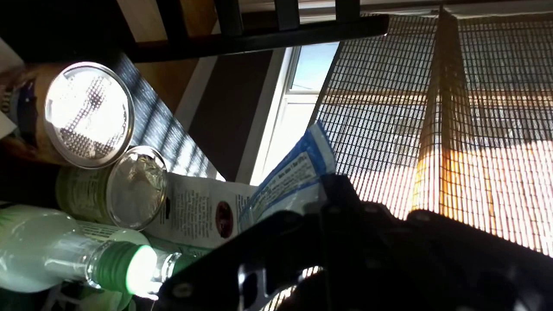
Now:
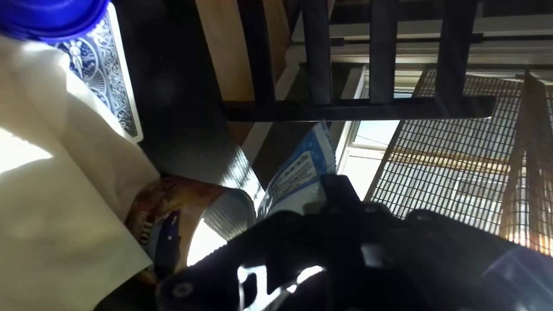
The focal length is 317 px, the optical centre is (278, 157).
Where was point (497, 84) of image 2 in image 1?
[417, 22]
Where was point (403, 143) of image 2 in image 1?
[335, 85]
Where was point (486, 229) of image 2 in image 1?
[409, 153]
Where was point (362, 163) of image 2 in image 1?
[299, 109]
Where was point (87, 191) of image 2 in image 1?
out of view
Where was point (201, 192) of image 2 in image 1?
[58, 65]
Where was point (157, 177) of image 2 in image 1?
[18, 63]
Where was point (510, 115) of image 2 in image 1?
[428, 49]
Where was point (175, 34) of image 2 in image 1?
out of view
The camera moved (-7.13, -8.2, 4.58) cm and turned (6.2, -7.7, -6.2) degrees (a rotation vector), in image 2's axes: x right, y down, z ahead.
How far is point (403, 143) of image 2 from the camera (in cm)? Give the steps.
Match in image 1: (335, 85)
Lens distortion: small
Without the rotation = (335, 85) rotated by (-6.2, 7.7, 6.2) degrees = (385, 127)
Shift in x = 385 - 403 = -18 px
Pixels from centre = 385 - 278 = 107 px
Depth = (focal length · move right - pixels from centre · move ahead) / shift = (317 · (-7.13) - 107 · 4.58) / (-18) = (-2260.21 - 490.06) / (-18) = -2750.27 / (-18) = 152.8 cm
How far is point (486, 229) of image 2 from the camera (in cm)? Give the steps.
Match in image 1: (409, 153)
Lens distortion: small
Without the rotation = (409, 153) rotated by (-6.2, 7.7, 6.2) degrees = (461, 206)
Shift in x = 461 - 486 = -25 px
Pixels from centre = 461 - 278 = 183 px
Depth = (focal length · move right - pixels from centre · move ahead) / shift = (317 · (-7.13) - 183 · 4.58) / (-25) = (-2260.21 - 838.14) / (-25) = -3098.35 / (-25) = 123.9 cm
